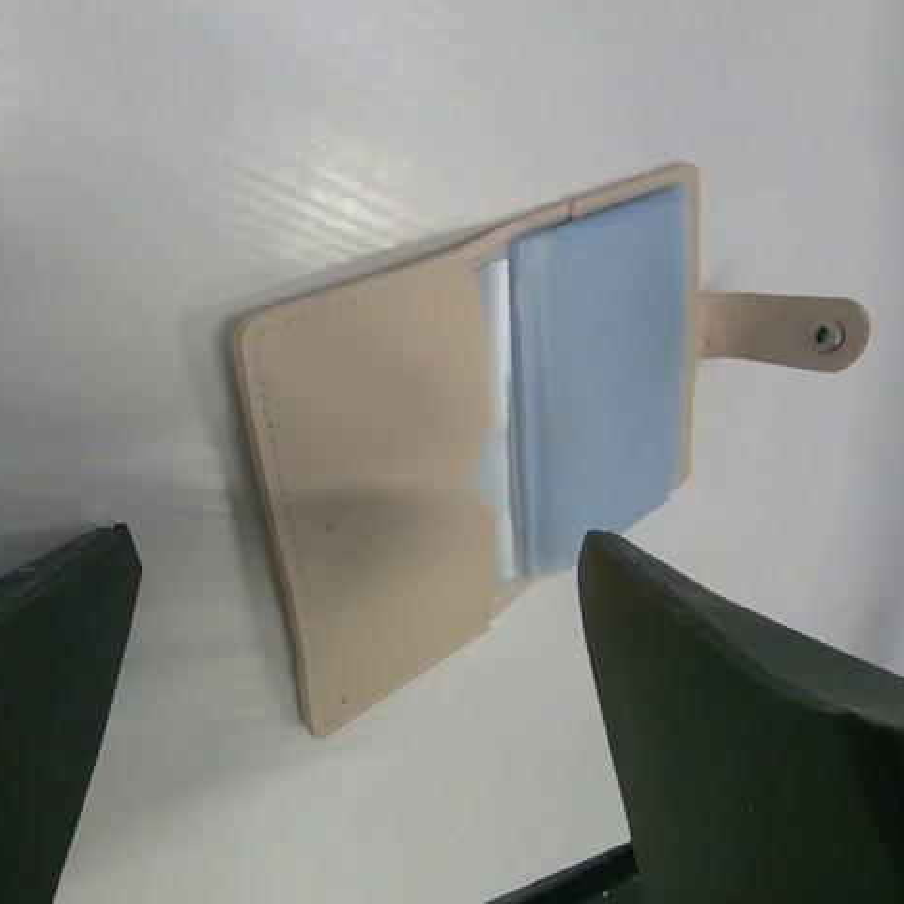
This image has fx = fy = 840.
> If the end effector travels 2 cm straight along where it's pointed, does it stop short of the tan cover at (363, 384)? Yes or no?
Yes.
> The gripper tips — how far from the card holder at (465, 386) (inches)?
2.6 in.
